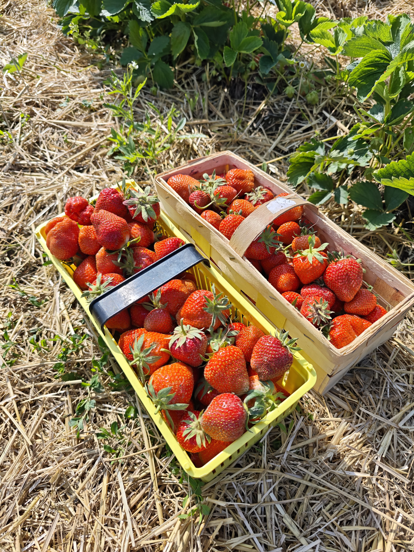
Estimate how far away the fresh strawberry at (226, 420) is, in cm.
32.9
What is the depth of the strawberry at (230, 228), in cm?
55.0
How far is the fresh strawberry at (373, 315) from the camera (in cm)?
49.9
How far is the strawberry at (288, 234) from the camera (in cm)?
56.8
